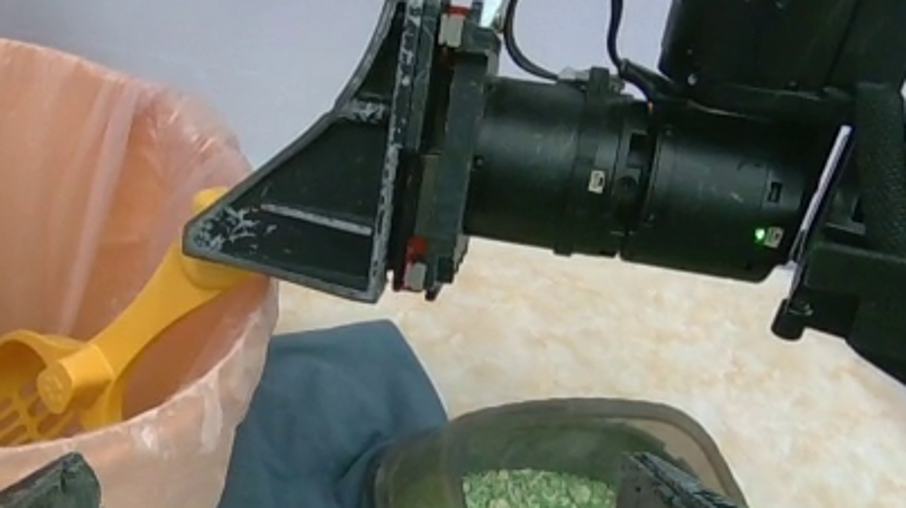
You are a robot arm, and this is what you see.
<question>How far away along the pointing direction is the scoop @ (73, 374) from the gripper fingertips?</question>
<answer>0.15 meters</answer>
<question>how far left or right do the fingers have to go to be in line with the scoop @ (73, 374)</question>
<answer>Left: 0.12 meters</answer>
